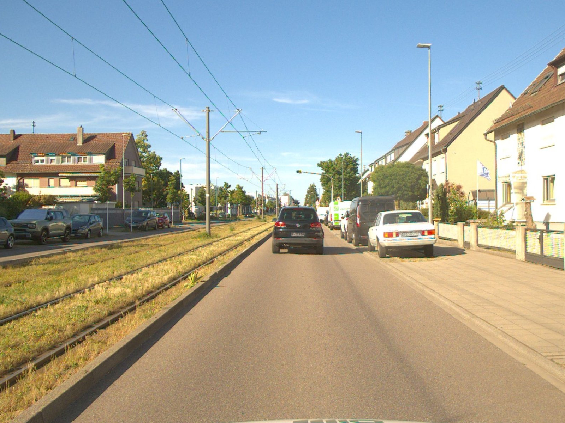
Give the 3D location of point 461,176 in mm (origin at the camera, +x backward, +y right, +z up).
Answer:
(-45449, 14487, 2737)

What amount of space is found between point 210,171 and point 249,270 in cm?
1874

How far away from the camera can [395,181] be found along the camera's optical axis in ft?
128

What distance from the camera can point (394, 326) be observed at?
747cm

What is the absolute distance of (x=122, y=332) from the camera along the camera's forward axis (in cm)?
705

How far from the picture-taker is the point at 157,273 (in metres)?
13.7

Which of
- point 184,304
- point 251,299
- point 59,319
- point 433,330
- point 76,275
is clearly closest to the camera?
point 433,330

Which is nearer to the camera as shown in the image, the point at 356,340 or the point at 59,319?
the point at 356,340

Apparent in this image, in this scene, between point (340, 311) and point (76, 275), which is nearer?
point (340, 311)

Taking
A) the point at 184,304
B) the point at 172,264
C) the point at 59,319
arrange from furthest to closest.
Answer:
the point at 172,264, the point at 184,304, the point at 59,319

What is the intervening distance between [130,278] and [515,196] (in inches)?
982

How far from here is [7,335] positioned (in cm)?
713

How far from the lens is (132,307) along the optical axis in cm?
916

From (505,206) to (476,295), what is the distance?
83.2 ft

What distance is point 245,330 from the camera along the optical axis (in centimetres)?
721

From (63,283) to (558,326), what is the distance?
9.45m

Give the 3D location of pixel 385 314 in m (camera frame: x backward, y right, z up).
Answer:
(-8.22, 1.50, -1.43)

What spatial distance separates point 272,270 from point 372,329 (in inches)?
286

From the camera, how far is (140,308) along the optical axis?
29.1ft

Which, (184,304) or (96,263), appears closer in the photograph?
(184,304)

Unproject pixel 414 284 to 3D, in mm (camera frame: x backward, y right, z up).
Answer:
(-11697, 2722, -1446)

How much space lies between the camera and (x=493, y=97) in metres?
45.3

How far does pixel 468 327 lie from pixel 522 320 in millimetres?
849
